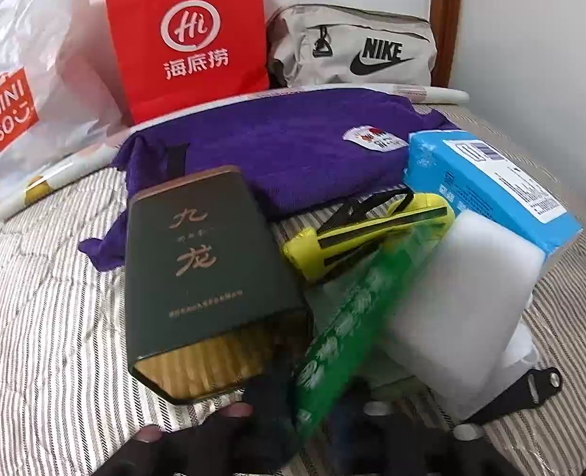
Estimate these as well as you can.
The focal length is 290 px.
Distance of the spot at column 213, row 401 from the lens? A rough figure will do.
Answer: 14 cm
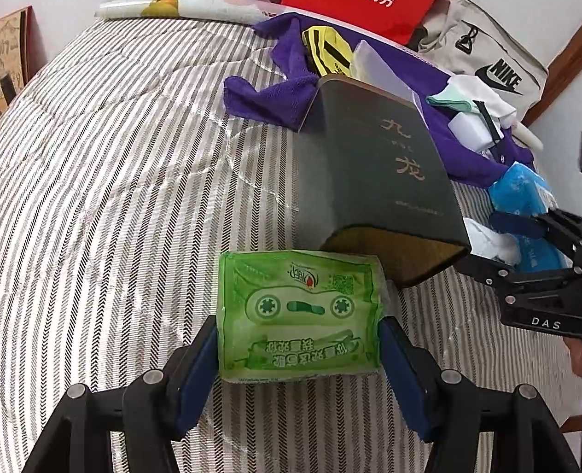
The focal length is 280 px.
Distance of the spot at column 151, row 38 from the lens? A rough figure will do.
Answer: 24 cm
